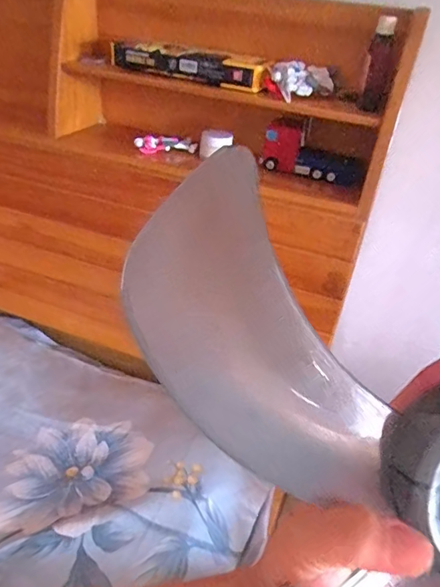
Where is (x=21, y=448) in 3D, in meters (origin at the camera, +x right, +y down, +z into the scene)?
(-0.300, 0.233, 0.690)

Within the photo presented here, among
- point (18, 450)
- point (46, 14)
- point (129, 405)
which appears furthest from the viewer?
point (46, 14)

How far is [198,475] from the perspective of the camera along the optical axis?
2.166 ft

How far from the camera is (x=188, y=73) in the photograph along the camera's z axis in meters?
0.705

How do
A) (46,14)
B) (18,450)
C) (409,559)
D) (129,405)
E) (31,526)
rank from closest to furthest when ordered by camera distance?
(409,559)
(31,526)
(18,450)
(129,405)
(46,14)

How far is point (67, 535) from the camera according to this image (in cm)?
58.1

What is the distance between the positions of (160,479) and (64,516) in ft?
0.440

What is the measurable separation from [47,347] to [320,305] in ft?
1.767

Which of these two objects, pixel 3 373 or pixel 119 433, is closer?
pixel 119 433

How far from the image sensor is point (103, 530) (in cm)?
59.1

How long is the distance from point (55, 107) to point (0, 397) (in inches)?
19.46

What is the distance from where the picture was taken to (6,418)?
72.9cm

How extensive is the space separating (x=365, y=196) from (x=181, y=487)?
477 millimetres

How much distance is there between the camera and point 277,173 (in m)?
0.724

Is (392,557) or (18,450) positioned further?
(18,450)

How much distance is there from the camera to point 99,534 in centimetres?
58.9

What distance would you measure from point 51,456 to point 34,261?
0.372m

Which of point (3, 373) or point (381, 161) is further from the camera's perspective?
point (3, 373)

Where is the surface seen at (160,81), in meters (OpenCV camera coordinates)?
(-0.091, -0.320, 0.693)

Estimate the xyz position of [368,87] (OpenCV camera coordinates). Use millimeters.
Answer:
(212, -293, 651)

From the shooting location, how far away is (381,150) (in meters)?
0.610

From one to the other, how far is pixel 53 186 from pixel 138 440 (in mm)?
445

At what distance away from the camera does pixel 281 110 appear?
671 millimetres
